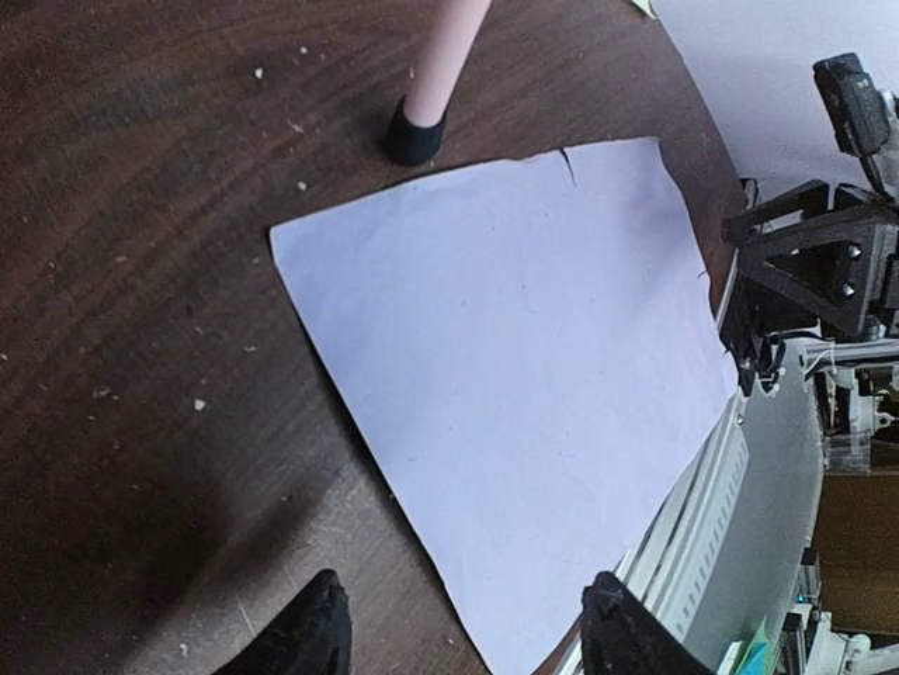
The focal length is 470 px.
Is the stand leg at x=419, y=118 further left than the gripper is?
yes

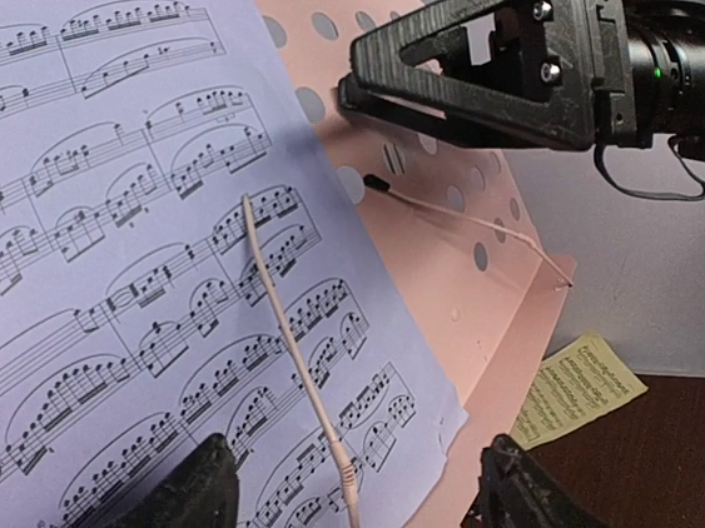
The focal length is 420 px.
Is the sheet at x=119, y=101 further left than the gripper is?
yes

